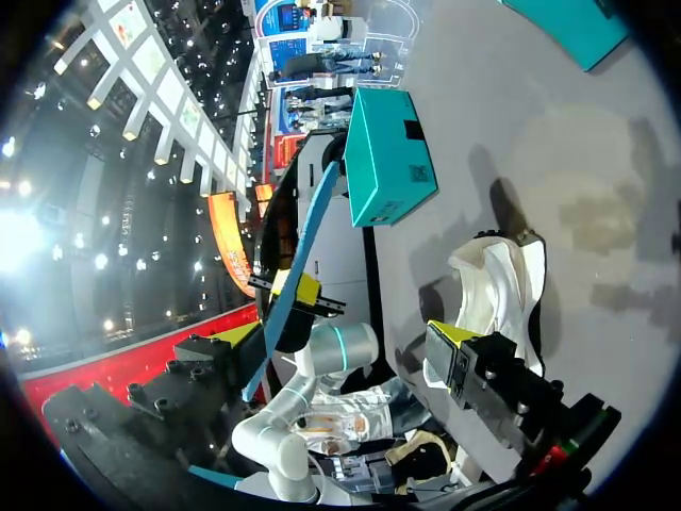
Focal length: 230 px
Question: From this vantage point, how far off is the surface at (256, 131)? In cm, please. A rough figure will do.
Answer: 720

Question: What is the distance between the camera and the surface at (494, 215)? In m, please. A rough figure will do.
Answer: 0.29

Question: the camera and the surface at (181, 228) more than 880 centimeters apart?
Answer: No

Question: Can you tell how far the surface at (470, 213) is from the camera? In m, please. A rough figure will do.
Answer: 0.35

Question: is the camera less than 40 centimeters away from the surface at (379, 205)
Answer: No

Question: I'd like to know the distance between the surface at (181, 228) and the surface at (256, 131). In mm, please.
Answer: 4414

